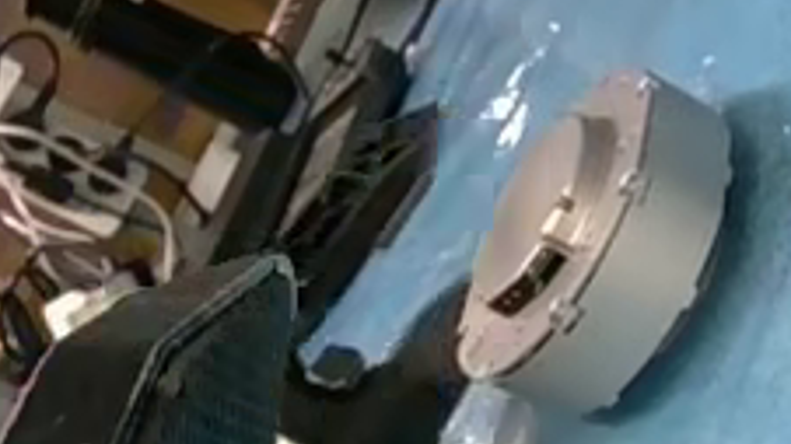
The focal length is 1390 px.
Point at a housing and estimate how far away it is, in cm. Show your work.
Position in the image: (603, 239)
Opposite edges: (546, 407), (655, 79)
Size in the image = √((655 - 546)² + (407 - 79)²) = 346 px
True size ≈ 8.6 cm
Distance = focal length · true size / size in the image = 1390 · 8.6 / 346 = 34.5 cm
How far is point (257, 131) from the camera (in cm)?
89.6
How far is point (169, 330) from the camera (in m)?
0.09
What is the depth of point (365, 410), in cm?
42.3
